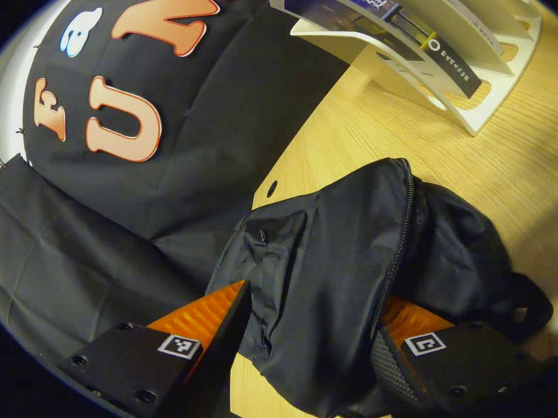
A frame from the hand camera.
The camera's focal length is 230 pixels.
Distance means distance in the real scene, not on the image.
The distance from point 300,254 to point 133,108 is 67 cm.
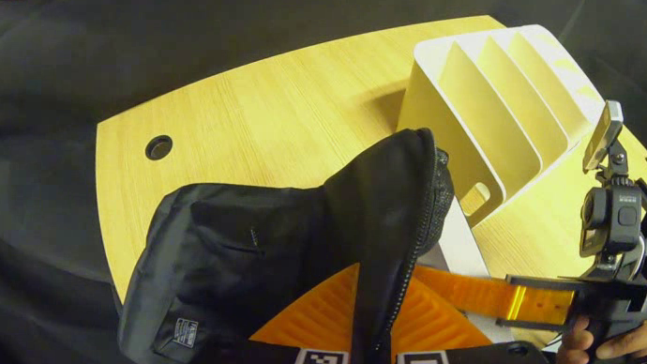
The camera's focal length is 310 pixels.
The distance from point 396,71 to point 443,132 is 29 cm.
